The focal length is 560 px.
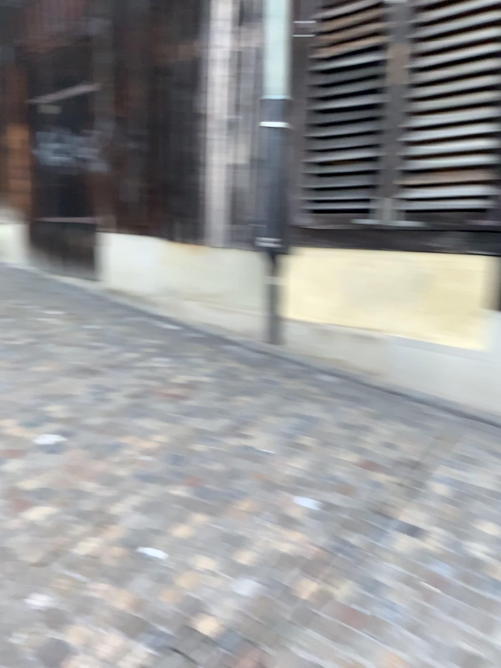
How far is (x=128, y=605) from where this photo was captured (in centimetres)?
181

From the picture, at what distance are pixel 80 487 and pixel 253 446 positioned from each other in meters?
0.93

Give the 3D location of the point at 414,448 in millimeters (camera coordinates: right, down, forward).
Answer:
(904, 668, 3070)

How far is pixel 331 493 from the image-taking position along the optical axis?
8.43ft

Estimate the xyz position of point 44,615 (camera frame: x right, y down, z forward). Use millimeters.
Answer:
(-635, 895, 1739)

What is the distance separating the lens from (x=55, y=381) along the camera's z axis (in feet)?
11.9

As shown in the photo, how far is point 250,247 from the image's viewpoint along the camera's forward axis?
478cm

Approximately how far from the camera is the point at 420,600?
1.93m

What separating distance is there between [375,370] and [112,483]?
89.4 inches

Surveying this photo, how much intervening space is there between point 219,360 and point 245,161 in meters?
1.71

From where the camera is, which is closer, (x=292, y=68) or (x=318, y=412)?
(x=318, y=412)

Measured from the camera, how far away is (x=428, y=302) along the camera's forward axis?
383 cm

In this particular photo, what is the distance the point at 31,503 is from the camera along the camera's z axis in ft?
7.49

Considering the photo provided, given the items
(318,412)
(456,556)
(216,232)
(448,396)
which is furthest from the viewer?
(216,232)

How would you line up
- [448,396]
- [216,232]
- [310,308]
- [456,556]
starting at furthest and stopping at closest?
[216,232], [310,308], [448,396], [456,556]

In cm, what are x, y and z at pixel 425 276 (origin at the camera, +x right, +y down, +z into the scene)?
(119, -34, 382)

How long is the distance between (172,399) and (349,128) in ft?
7.59

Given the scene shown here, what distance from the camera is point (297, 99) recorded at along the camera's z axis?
170 inches

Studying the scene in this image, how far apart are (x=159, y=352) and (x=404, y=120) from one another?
8.01 feet

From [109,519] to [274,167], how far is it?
321cm

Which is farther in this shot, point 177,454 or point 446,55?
point 446,55

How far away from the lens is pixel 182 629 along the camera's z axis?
173cm

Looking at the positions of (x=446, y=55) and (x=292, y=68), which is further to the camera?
(x=292, y=68)
